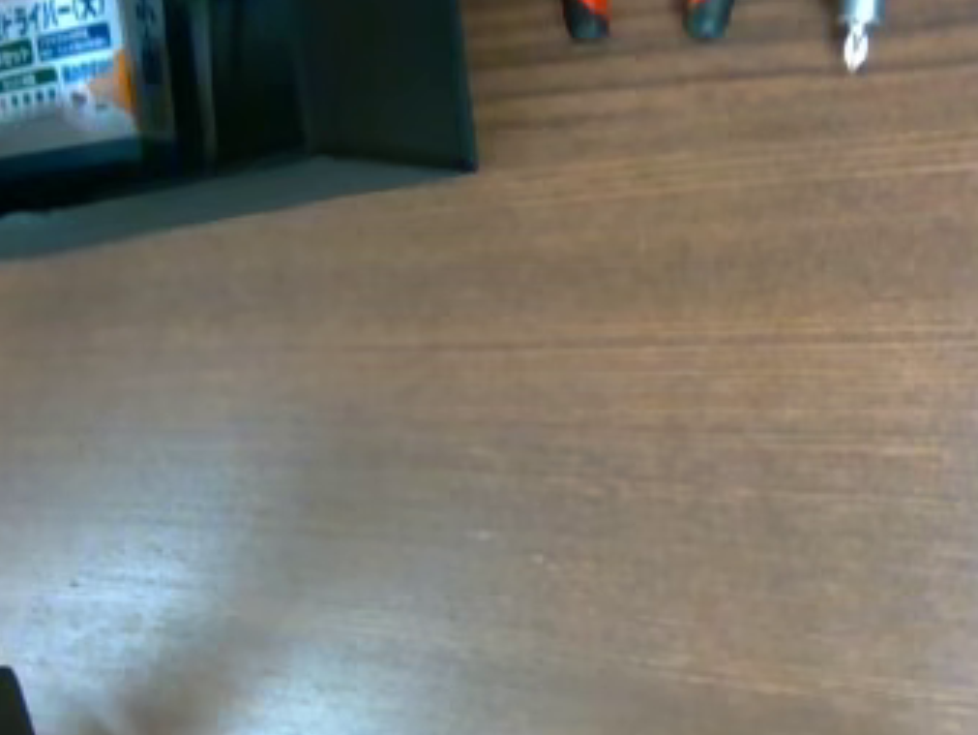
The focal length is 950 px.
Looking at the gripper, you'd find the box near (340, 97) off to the left in this shot.
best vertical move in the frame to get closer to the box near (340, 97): up
